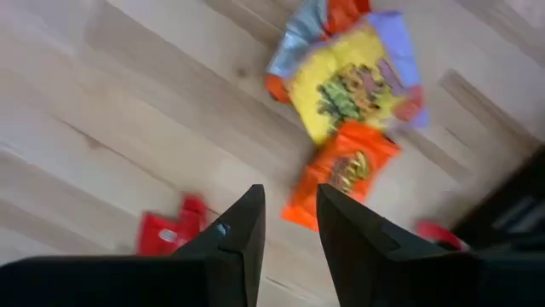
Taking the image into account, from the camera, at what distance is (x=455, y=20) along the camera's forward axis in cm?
16.6

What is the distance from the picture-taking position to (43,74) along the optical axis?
0.184 metres

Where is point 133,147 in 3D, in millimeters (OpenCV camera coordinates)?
(-101, -4, 203)

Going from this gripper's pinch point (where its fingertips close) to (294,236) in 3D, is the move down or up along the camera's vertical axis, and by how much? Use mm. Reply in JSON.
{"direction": "down", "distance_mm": 52}

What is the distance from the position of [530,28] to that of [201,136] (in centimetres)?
21.8

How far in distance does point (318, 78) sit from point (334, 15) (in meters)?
0.034

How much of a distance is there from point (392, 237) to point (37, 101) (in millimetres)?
235

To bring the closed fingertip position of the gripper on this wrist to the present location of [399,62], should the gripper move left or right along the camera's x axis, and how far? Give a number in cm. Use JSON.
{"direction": "right", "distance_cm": 6.5}

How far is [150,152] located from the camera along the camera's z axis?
0.670 ft

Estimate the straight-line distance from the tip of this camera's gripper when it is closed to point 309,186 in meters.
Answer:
0.088

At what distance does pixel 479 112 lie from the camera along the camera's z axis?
0.614 feet

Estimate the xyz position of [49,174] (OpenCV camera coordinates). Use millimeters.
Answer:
(-172, 17, 213)

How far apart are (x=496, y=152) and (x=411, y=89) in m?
0.090

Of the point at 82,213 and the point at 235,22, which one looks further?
the point at 82,213

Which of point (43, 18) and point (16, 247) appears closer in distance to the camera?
point (43, 18)

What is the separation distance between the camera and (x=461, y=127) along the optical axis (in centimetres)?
19.1

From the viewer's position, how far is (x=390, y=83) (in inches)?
6.58

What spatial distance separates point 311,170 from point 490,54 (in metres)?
0.134

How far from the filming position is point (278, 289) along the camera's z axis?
0.841ft

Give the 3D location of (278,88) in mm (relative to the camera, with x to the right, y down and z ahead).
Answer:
(4, -39, 170)

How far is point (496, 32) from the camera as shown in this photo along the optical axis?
0.551 feet

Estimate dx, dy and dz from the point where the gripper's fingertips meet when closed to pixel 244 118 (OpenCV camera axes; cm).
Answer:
(-2.9, -4.2, 8.4)

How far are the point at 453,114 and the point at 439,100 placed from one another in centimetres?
1.5

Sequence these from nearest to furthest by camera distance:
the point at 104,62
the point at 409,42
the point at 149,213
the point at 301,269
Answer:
the point at 409,42 → the point at 104,62 → the point at 149,213 → the point at 301,269

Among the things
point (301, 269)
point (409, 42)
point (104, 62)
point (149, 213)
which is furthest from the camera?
point (301, 269)

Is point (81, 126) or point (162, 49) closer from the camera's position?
point (162, 49)

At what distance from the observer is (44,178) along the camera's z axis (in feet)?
0.705
